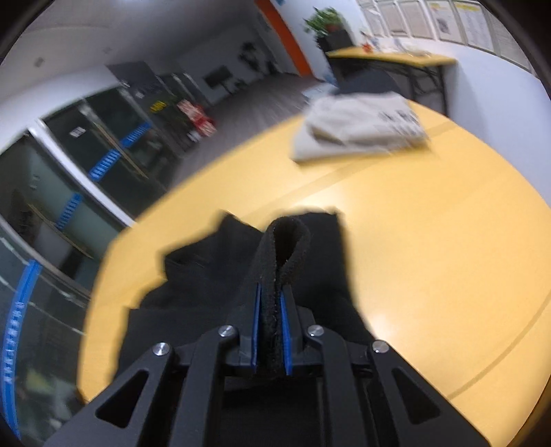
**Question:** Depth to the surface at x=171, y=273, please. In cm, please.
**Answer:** 42

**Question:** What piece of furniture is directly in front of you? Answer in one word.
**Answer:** Table

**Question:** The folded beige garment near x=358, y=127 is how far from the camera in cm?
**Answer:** 39

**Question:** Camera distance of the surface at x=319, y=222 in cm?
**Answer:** 31

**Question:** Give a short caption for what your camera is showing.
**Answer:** Gripper pinching a dark cloth

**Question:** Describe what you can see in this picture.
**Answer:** A black gripper is holding up part of a dark cloth on a light wooden table, with a pale folded cloth further back and a blurry room behind.

